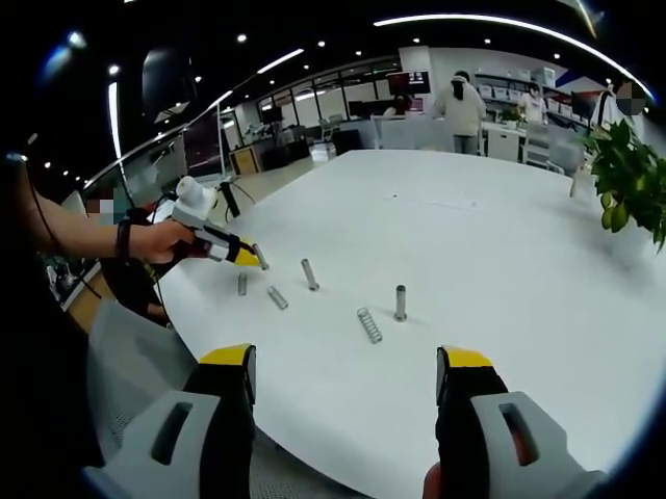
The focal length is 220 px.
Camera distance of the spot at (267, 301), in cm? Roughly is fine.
The depth is 35 centimeters.
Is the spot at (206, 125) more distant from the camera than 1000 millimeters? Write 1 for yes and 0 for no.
0
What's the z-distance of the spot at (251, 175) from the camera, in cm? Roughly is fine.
Its depth is about 482 centimeters.
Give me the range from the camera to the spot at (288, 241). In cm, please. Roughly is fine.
Roughly 49 centimeters.
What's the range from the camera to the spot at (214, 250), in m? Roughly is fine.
It's roughly 0.32 meters from the lens.
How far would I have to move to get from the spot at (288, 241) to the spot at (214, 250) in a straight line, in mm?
Roughly 193 millimeters.
